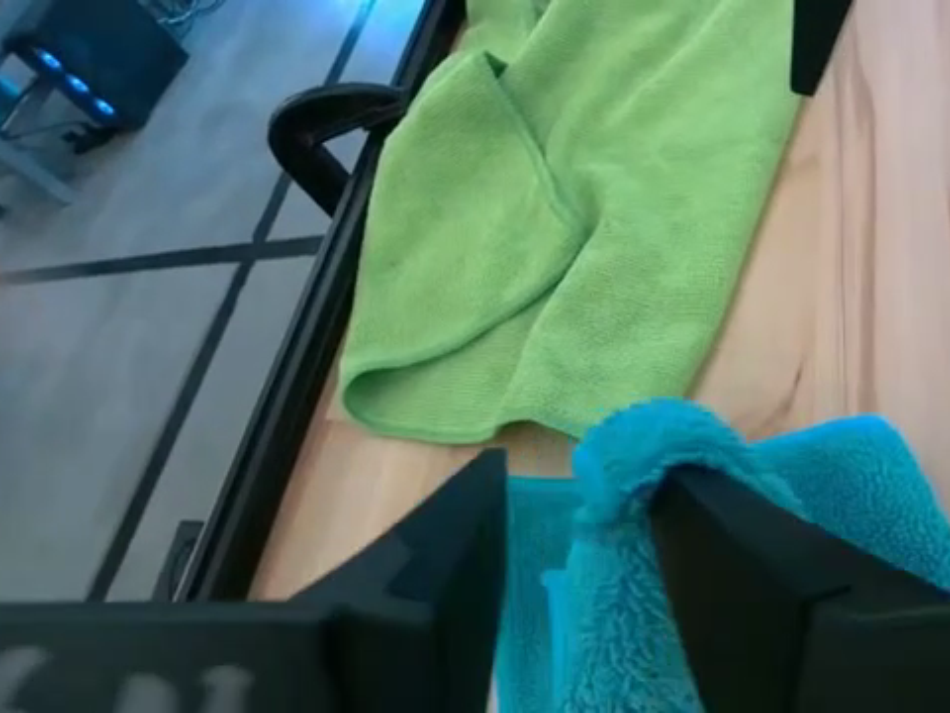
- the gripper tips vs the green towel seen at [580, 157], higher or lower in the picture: Lower.
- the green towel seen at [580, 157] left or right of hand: Right.
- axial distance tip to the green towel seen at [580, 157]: 23 centimeters.
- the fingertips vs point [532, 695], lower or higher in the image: Higher.
